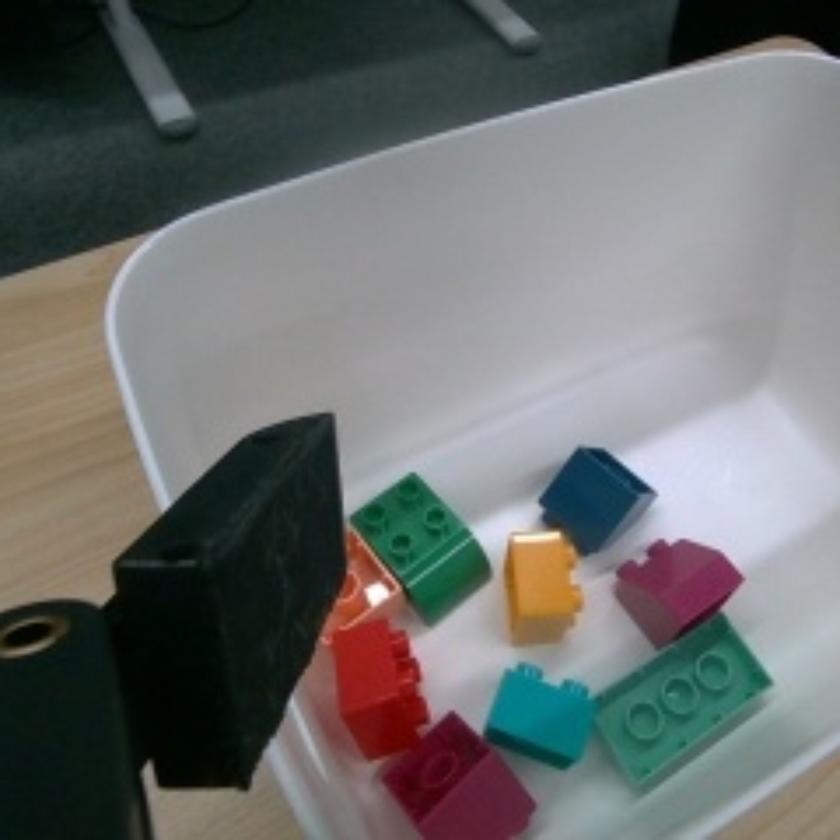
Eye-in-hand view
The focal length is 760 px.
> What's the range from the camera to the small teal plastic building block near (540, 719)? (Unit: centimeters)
The depth is 23.9 centimeters.
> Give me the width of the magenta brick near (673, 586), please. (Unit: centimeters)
That'd be about 3.9 centimeters.
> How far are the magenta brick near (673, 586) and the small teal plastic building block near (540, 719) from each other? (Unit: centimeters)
Estimated: 6.6 centimeters.
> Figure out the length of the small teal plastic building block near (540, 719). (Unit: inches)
Best guess, 1.3 inches.
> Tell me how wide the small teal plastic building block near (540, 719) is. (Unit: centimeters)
My estimate is 2.1 centimeters.
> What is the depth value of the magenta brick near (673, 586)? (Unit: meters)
Maybe 0.267 meters.
